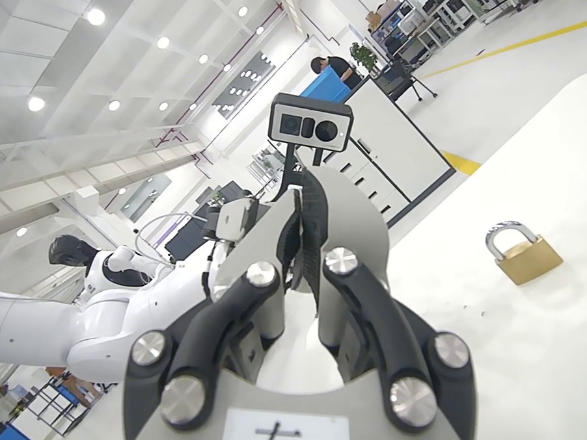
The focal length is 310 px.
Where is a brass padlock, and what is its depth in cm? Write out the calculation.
Location: (531, 257)
Edge pixels: (500, 268), (538, 235)
Apparent span = √((538 − 500)² + (268 − 235)²) = 50 px
Physical span ≈ 4.3 cm
Depth = focal length × physical span ÷ apparent span = 310 × 4.3 ÷ 50 = 26.7 cm
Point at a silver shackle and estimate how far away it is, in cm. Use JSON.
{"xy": [522, 229], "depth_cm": 26.1}
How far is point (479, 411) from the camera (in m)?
0.223
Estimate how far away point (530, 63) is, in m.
2.416
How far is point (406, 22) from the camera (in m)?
5.361
